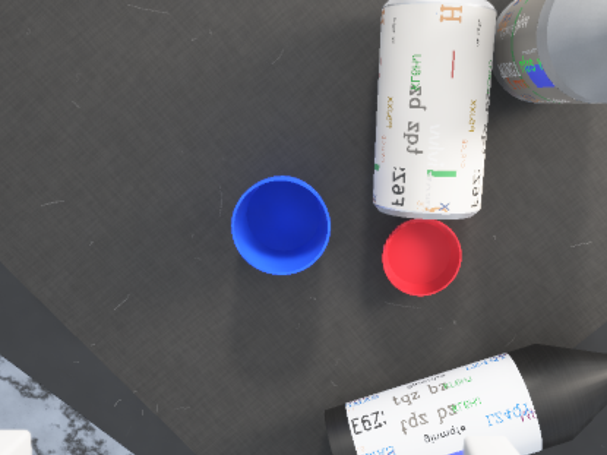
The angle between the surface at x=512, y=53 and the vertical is 0 degrees.
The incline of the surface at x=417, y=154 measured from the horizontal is 22 degrees.
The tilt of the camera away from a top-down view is 10 degrees.
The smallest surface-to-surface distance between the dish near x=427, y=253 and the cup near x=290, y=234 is 4 cm.
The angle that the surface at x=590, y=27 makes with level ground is 55 degrees.
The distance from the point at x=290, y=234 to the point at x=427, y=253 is 9 cm.
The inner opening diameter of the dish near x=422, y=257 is 5 cm.
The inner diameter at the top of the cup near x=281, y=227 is 6 cm.
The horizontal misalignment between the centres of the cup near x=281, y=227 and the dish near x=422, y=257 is 9 cm.
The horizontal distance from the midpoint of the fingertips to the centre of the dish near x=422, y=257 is 9 cm.
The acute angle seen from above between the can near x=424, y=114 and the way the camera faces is 1 degree.
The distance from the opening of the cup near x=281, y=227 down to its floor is 4 cm.
